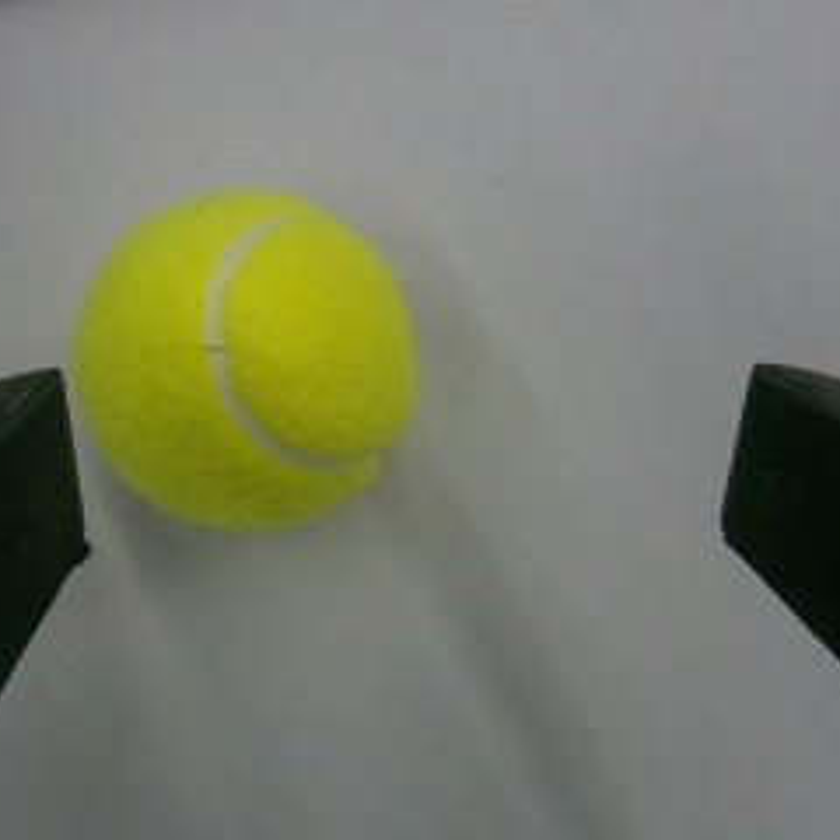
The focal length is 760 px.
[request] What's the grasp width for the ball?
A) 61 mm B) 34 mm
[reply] A
